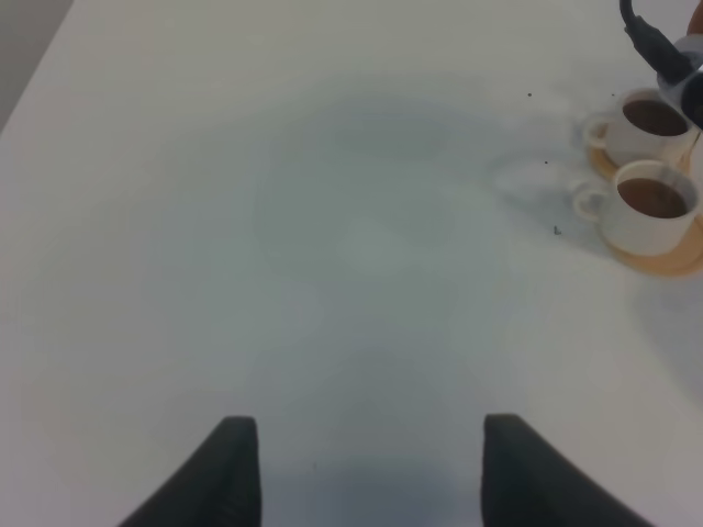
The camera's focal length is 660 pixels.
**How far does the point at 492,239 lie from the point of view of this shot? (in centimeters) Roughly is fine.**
45 centimeters

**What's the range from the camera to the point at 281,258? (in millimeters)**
444 millimeters

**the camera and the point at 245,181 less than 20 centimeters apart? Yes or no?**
no

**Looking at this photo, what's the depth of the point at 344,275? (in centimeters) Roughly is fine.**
44 centimeters

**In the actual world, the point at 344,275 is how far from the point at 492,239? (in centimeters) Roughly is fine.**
11 centimeters

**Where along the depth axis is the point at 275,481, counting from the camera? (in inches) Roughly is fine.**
14 inches

